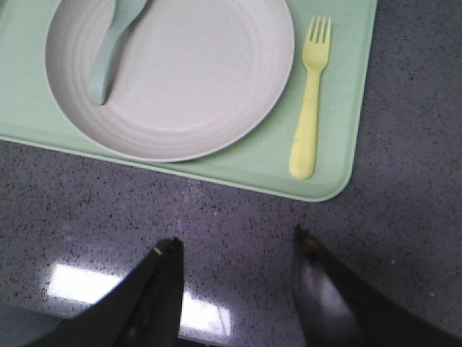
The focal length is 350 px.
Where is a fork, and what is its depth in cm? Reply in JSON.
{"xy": [315, 56], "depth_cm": 34.2}
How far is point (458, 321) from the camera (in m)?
0.285
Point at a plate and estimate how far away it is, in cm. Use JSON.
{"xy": [203, 66], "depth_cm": 34.6}
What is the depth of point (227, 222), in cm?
31.1
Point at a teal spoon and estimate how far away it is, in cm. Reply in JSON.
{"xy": [102, 70], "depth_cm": 33.6}
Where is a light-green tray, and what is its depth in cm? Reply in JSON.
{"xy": [254, 164], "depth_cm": 32.2}
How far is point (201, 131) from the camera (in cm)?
33.1
